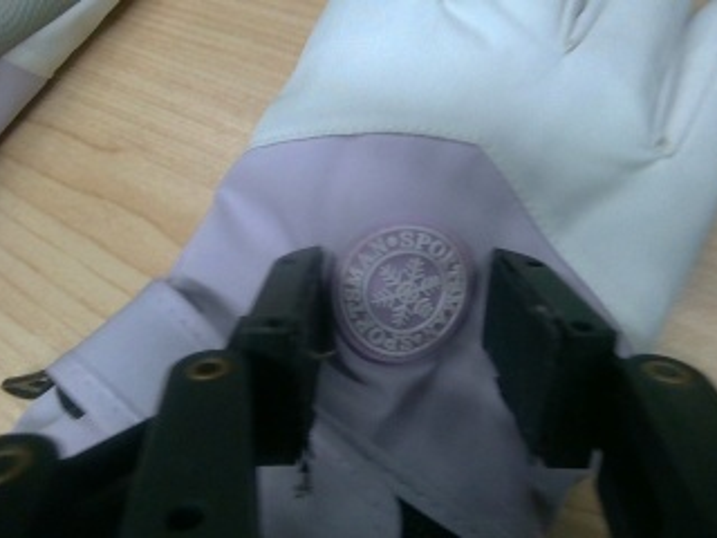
To get to the round snowflake badge, does the glove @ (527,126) need to travel up or down in the frame?
=> down
Would the gripper, opening to 4 centimeters, be too small for the round snowflake badge?
=> No.
Judging by the photo, is the glove more to the left or more to the right than the round snowflake badge?
=> right
